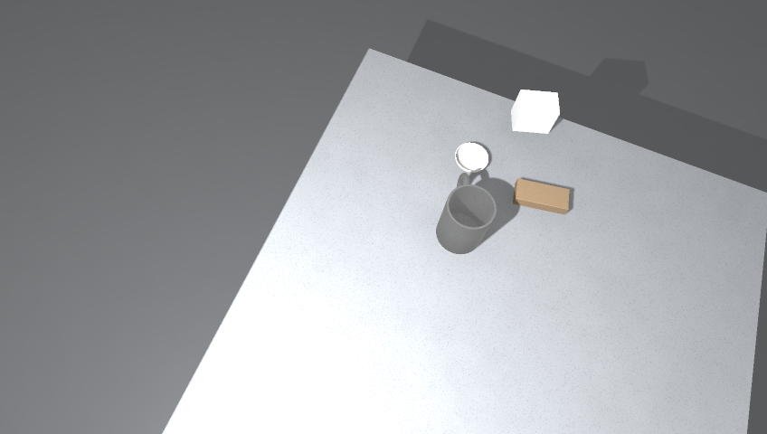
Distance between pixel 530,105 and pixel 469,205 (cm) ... 20.2 cm
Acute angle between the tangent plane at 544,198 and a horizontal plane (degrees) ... 1 degree
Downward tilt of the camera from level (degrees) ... 64 degrees
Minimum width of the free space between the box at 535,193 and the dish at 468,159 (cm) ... 5.2 cm
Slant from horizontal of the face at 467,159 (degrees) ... 0 degrees
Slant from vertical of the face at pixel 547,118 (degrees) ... 0 degrees
